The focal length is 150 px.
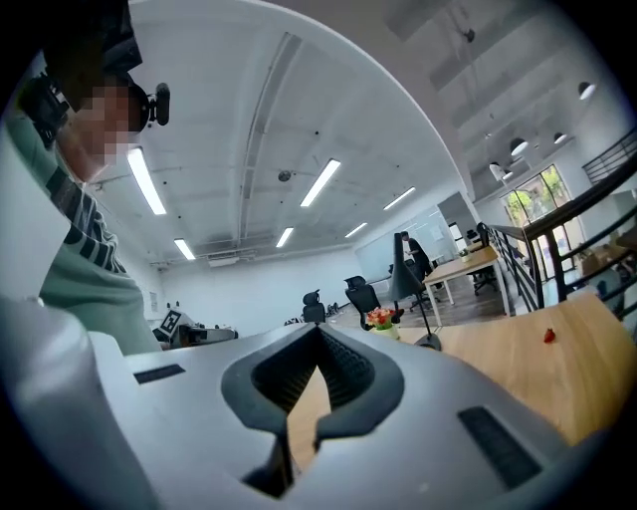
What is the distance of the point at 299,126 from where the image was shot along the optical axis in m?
2.076

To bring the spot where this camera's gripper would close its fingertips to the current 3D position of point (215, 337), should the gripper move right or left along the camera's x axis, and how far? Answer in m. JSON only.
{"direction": "left", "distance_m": 0.212}

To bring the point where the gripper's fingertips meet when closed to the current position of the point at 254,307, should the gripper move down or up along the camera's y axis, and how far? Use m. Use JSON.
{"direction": "down", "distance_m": 1.857}

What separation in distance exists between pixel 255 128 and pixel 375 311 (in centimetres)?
264.4

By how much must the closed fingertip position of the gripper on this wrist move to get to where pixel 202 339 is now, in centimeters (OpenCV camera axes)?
(-24.2, 13.3, 14.0)

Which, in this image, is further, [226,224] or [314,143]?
[226,224]

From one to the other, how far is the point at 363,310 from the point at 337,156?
316.8cm

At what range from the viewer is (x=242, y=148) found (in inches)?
77.61

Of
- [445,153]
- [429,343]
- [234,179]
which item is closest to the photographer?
[429,343]

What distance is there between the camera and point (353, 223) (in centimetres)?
704.2

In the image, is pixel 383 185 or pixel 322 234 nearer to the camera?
pixel 383 185

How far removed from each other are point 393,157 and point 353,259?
5040 millimetres

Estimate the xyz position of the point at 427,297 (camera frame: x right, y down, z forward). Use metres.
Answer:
(2.423, 1.016, 2.873)

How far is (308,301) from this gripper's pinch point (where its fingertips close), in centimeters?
176.0

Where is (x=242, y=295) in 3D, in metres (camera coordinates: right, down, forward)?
(-2.663, 1.499, 4.765)

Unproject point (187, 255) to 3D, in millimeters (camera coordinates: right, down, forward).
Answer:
(-3320, 87, 3076)

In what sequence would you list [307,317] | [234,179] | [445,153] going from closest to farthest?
[307,317], [234,179], [445,153]

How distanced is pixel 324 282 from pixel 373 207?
3.880 meters

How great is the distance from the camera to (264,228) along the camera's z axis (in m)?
4.991

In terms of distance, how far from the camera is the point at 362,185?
4.470 m

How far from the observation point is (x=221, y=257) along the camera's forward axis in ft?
14.268

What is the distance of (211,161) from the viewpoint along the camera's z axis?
1.947m

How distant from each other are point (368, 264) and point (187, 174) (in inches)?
267.48

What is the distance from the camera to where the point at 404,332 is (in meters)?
0.735

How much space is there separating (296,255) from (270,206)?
2724mm

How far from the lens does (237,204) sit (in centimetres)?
309.5

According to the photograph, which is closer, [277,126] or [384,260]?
[277,126]
